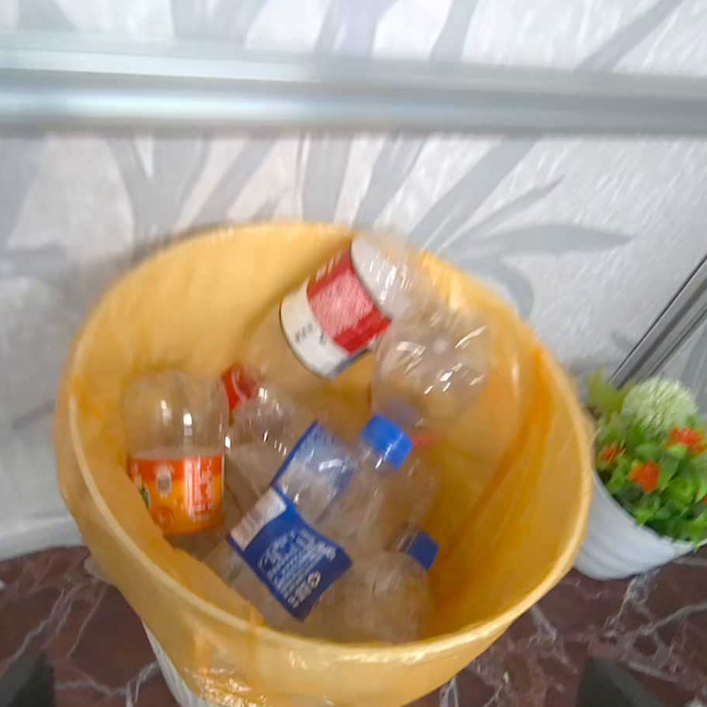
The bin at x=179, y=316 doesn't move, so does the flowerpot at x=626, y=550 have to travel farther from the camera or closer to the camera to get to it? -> Closer.
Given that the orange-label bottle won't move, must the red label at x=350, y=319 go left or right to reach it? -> Left.
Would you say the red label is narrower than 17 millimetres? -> No.
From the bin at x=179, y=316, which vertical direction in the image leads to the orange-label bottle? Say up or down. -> Down.
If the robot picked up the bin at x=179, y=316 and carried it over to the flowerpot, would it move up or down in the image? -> Down.
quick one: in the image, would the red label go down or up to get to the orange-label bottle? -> Down.
